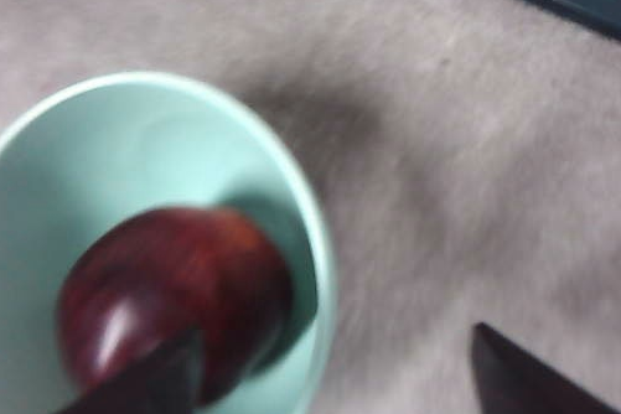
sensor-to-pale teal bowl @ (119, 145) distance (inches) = 7.4
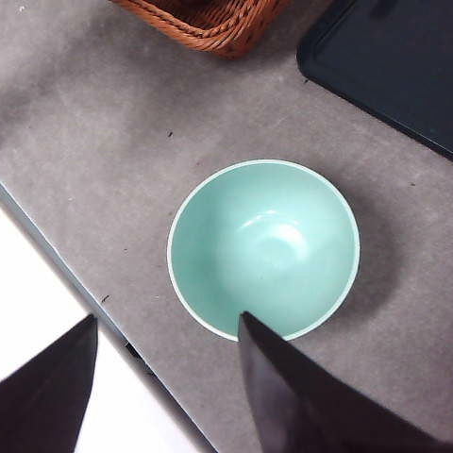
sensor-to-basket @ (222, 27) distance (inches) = 12.6
